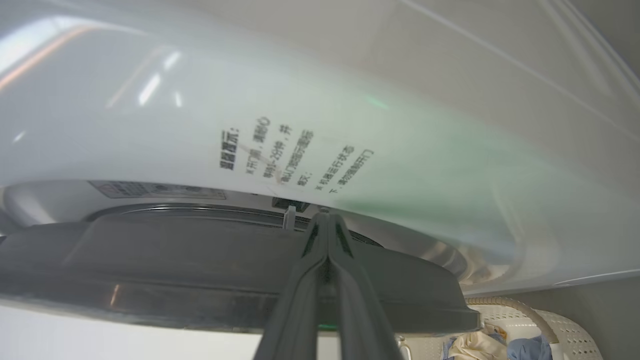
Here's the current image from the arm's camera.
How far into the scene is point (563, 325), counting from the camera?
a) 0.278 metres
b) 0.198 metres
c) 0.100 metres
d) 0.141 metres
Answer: a
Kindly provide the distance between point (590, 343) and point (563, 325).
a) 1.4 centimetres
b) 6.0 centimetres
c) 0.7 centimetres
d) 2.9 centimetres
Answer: d
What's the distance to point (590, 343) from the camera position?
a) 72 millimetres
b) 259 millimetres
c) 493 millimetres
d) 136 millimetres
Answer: b
